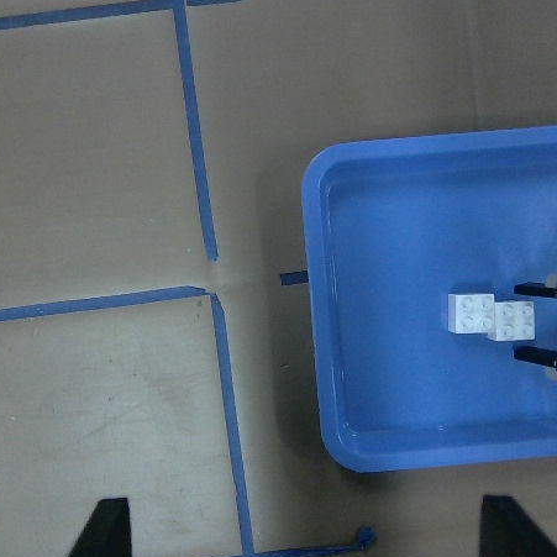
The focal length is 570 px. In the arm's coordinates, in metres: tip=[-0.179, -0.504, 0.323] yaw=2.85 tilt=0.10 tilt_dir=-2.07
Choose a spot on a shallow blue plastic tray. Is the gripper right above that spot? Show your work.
Shallow blue plastic tray: pixel (418, 220)
Spot straight below the gripper: (273, 360)
Gap right in the picture ≈ 0.125 m
Gap up in the picture ≈ 0.117 m
Picture right, in the arm's axes = (cos(yaw), sin(yaw)) = (cos(2.85), sin(2.85)) = (-0.958, 0.287)
Picture up, in the arm's axes = (-sin(yaw), cos(yaw)) = (-0.287, -0.958)
Move = gap right × picture right + gap up × picture up = 0.125 × (-0.958, 0.287) + 0.117 × (-0.287, -0.958) = (-0.153, -0.076) m
New position = tip + move = (-0.179, -0.504) + (-0.153, -0.076) = (-0.332, -0.580) m
Distance to move = √((-0.153)² + (-0.076)²) = 0.171 m
Lined up (within 0.02 m)? 0.171 ≥ 0.02, so no
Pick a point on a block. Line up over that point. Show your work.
Block: pixel (471, 310)
Spot straight below the gripper: (273, 360)
Gap right in the picture ≈ 0.163 m
Gap up in the picture ≈ 0.039 m
Picture right, in the arm's axes = (cos(yaw), sin(yaw)) = (cos(2.85), sin(2.85)) = (-0.958, 0.287)
Picture up, in the arm's axes = (-sin(yaw), cos(yaw)) = (-0.287, -0.958)
Move = gap right × picture right + gap up × picture up = 0.163 × (-0.958, 0.287) + 0.039 × (-0.287, -0.958) = (-0.167, 0.009) m
New position = tip + move = (-0.179, -0.504) + (-0.167, 0.009) = (-0.346, -0.495) m
Distance to move = √((-0.167)² + 0.009²) = 0.167 m
Lined up before moving (within 0.02 m)? 0.167 ≥ 0.02, so no
